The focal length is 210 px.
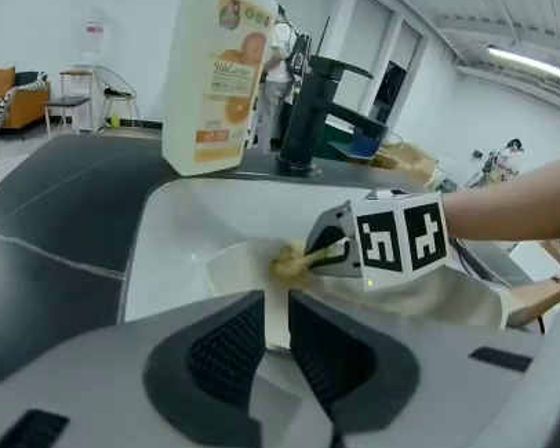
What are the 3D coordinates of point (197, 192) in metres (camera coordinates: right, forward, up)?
(-0.108, 0.260, 0.040)

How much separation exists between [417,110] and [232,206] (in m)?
4.47

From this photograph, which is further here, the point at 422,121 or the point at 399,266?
the point at 422,121

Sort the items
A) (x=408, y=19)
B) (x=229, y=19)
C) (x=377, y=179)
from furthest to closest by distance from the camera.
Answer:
1. (x=408, y=19)
2. (x=377, y=179)
3. (x=229, y=19)

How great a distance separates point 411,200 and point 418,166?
115.05 inches

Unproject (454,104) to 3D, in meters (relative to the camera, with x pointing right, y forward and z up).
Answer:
(3.894, 3.305, 2.464)

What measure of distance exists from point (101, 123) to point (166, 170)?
2.71m

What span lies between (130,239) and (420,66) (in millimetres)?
4466

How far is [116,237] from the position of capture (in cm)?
14.3

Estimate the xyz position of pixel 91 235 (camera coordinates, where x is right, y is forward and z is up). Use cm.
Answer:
(-14.9, 13.3, -1.4)

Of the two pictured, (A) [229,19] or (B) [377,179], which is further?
(B) [377,179]

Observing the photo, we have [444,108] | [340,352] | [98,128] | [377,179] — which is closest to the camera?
[340,352]

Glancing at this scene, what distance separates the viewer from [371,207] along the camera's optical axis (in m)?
0.18

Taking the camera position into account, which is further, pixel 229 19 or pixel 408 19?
pixel 408 19

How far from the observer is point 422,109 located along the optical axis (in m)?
3.19

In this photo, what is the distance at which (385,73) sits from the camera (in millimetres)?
2791

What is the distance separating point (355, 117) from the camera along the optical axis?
224 mm

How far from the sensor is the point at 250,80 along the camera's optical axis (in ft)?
0.64

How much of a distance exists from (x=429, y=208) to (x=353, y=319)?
14.0cm

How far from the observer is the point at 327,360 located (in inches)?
3.41

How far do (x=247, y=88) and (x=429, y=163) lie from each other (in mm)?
3138

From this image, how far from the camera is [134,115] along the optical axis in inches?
77.59

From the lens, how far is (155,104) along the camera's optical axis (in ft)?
6.53
